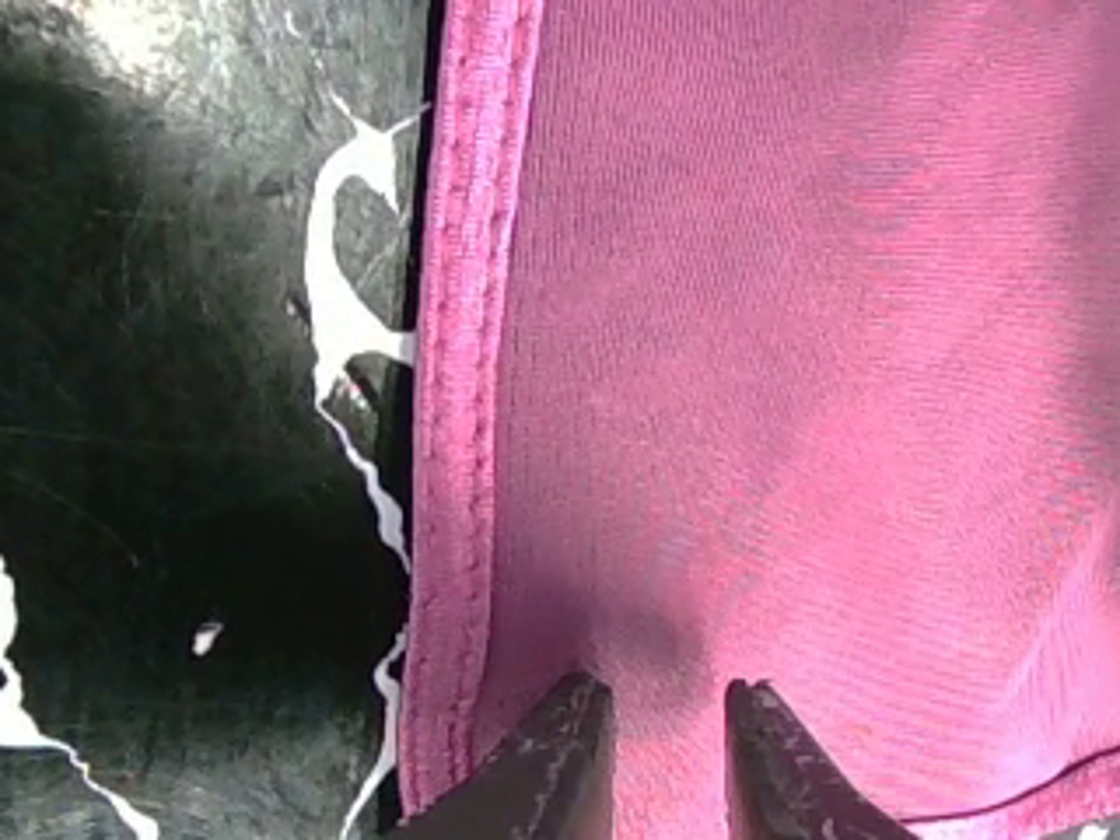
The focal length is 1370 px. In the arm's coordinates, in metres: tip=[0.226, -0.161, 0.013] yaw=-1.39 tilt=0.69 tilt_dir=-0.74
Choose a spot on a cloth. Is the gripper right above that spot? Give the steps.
Cloth: pixel (1111, 194)
Spot straight below the gripper: (629, 687)
Offset right in the image ≈ 0.068 m
Offset up in the image ≈ 0.048 m
Image right, in the arm's axes = (cos(yaw), sin(yaw)) = (cos(-1.39), sin(-1.39)) = (0.180, -0.984)
Image up, in the arm's axes = (-sin(yaw), cos(yaw)) = (0.984, 0.180)
Move = offset right × image right + offset up × image up = 0.068 × (0.180, -0.984) + 0.048 × (0.984, 0.180) = (0.059, -0.058) m
Target = tip + move = (0.226, -0.161) + (0.059, -0.058) = (0.285, -0.219) m
Distance to move = √(0.059² + (-0.058)²) = 0.083 m
Lined up (within 0.02 m)? 0.083 ≥ 0.02, so no
